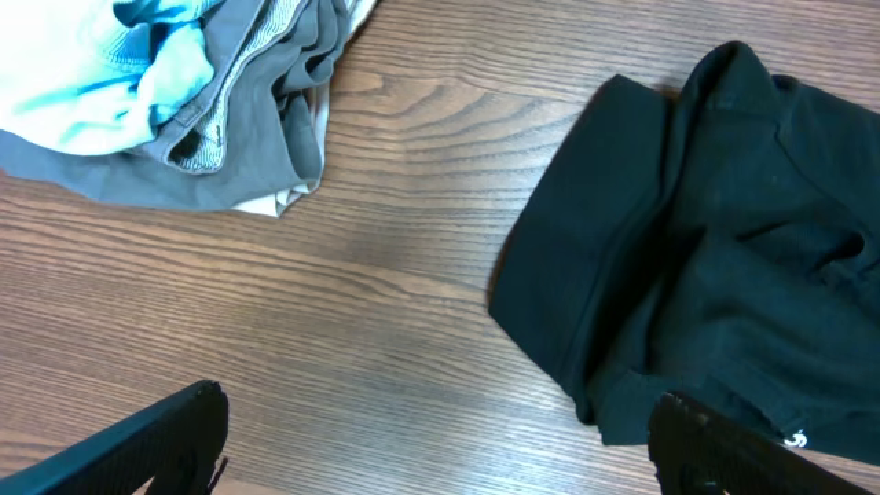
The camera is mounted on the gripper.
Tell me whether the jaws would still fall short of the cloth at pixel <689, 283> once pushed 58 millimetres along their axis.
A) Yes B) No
A
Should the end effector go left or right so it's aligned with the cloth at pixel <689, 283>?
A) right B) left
A
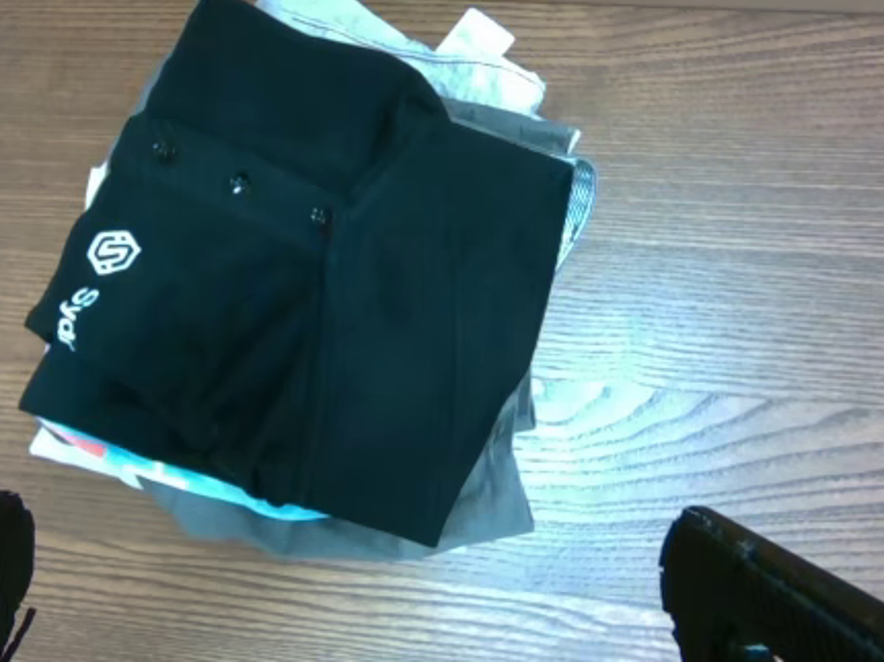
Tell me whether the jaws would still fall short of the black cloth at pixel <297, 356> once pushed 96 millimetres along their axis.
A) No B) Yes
B
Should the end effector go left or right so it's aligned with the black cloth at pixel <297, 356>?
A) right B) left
B
